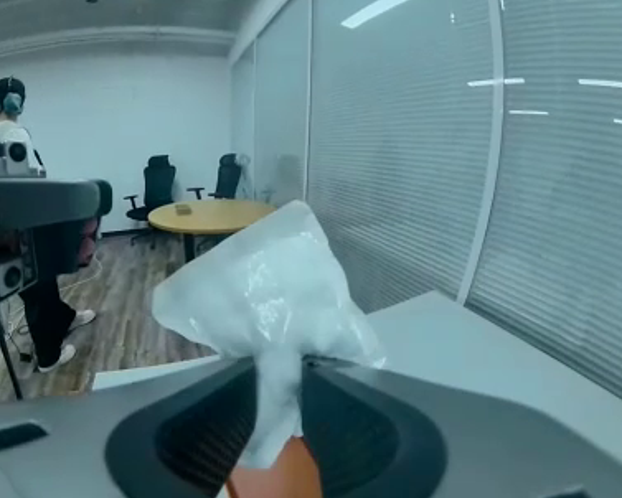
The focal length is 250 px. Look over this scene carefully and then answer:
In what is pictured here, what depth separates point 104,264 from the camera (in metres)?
2.328

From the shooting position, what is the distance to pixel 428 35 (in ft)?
2.277

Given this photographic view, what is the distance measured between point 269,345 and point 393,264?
1024 mm

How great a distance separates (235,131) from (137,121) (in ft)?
4.442

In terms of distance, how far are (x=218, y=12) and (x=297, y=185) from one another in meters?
2.951

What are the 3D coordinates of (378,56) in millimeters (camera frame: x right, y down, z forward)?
(314, -819, 904)

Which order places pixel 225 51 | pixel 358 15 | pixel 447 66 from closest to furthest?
pixel 447 66 < pixel 358 15 < pixel 225 51

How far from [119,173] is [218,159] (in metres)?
1.416

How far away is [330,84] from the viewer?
1.201 metres

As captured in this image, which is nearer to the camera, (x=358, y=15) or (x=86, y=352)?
(x=358, y=15)

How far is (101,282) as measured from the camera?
1.992m

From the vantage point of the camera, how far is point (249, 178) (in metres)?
2.579

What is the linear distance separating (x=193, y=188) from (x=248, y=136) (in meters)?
1.043

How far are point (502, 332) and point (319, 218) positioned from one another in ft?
3.603

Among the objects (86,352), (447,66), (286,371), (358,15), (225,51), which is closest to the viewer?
(286,371)

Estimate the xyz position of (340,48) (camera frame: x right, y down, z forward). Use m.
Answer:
(0.181, -1.029, 1.076)

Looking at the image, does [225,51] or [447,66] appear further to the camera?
[225,51]

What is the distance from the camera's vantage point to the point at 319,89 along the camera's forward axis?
1.297 meters

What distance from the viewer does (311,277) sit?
11.8cm

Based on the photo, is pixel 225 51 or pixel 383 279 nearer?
pixel 383 279

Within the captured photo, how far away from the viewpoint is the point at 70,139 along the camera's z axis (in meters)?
2.189

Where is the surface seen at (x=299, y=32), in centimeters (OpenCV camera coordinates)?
(-3.7, -143.8, 132.9)

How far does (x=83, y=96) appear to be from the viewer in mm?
2085
